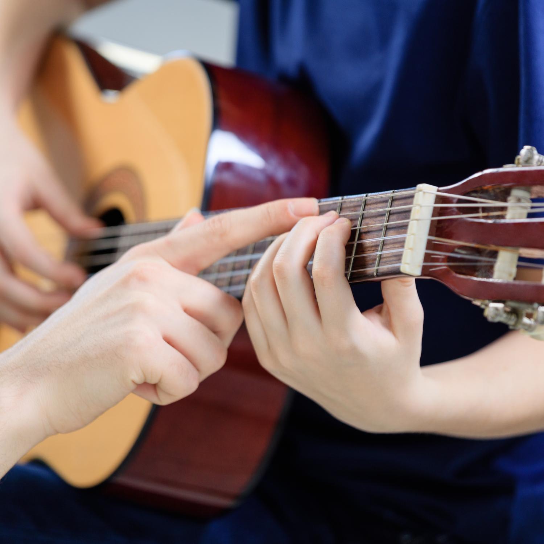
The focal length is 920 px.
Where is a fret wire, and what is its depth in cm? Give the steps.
Location: (383, 232)
Edges: (375, 276), (392, 191)
Span in pixels = sqrt((392 - 375)**2 + (276 - 191)**2) = 87 px
Real span ~ 5.2 cm
Depth = focal length * real span / span in pixels = 920 * 5.2 / 87 = 55.0 cm
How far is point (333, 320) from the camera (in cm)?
57.3
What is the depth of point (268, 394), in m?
0.834
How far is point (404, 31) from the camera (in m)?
0.732
